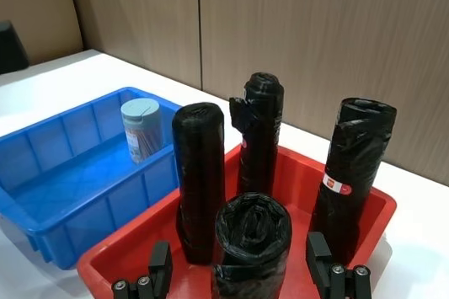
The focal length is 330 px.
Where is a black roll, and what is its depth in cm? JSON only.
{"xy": [253, 228], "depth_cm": 17.0}
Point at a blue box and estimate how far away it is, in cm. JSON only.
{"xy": [61, 176], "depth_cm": 43.1}
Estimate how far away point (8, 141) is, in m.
0.39
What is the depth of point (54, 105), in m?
0.60
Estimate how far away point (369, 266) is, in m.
0.34
